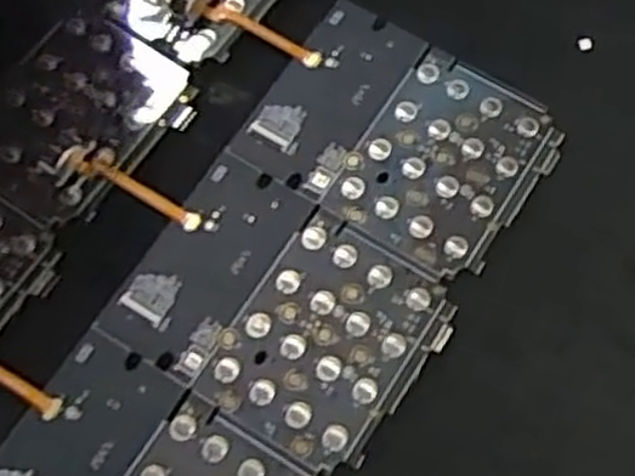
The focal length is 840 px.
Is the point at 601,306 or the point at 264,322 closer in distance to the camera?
the point at 601,306

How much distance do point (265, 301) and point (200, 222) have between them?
2.9 centimetres

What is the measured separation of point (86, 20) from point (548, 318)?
161mm

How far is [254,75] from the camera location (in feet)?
0.85

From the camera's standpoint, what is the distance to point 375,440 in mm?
222

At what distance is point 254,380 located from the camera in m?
0.23

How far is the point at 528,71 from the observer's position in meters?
0.24

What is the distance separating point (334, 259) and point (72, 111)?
3.45 inches

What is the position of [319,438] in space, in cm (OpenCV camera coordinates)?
(0.3, 5.0, 22.5)

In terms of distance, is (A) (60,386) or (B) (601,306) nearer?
(B) (601,306)

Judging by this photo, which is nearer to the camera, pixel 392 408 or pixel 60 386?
pixel 392 408

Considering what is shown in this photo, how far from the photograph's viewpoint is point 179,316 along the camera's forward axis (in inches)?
9.62

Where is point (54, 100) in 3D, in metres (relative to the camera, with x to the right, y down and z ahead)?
(-0.070, -0.040, 0.269)

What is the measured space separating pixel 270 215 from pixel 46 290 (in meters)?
0.06

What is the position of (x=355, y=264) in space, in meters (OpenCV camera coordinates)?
(0.011, 0.007, 0.234)

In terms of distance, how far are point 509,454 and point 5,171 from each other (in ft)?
0.52

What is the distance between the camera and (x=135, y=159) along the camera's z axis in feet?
0.85

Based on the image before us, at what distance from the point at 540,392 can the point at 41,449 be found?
0.407 feet

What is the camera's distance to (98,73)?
268mm

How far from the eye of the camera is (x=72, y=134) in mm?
263

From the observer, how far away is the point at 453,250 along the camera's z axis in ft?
0.75
